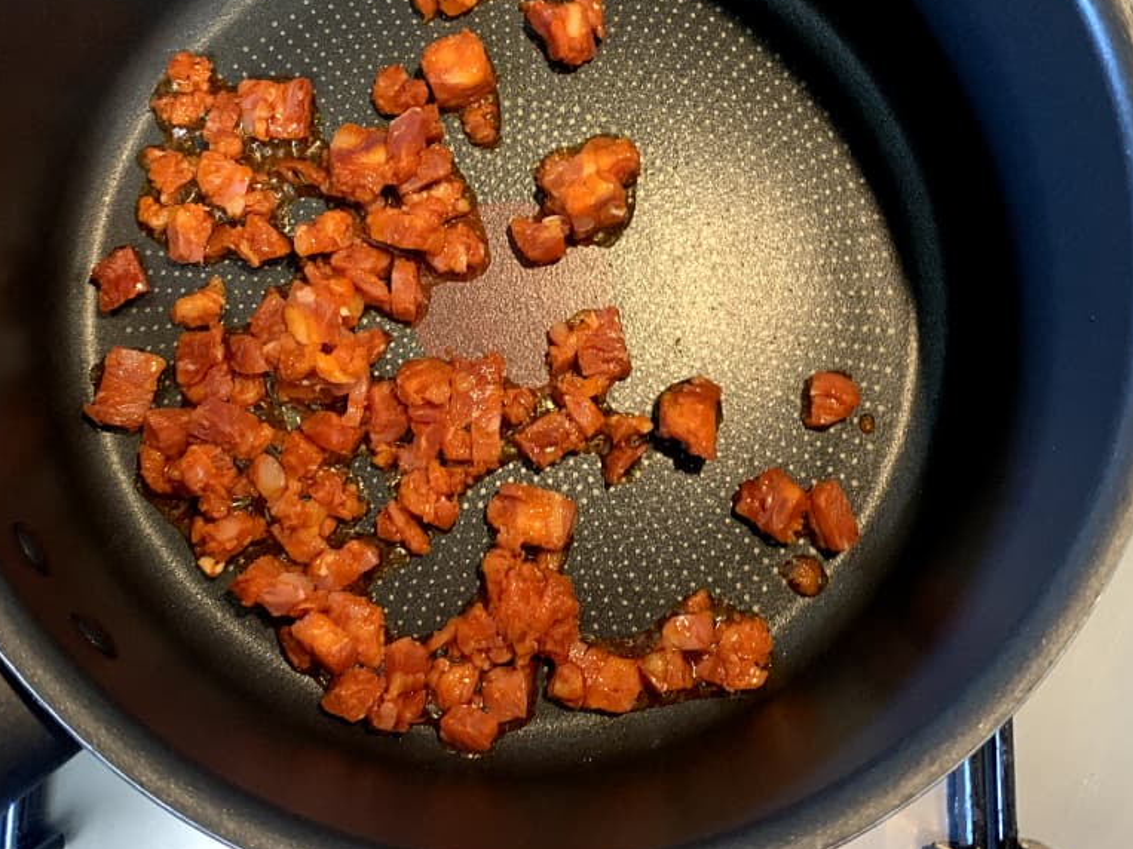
**Question:** At what distance from the camera does the browned chorizo piece at x=532, y=606 appear? Round it.
**Answer:** about 0.23 metres

